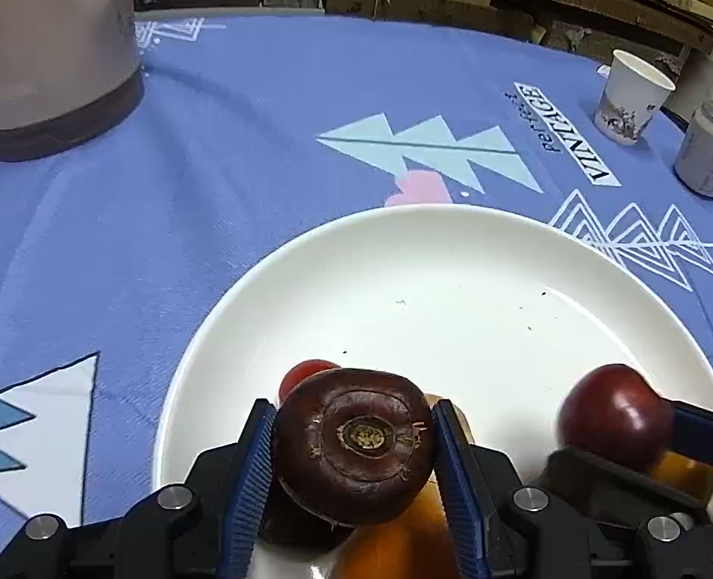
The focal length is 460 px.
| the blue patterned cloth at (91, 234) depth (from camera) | 24 centimeters |
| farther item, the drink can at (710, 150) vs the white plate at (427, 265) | The drink can |
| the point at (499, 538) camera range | 7 centimeters |
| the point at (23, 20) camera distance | 20 centimeters |
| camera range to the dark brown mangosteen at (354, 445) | 11 centimeters |
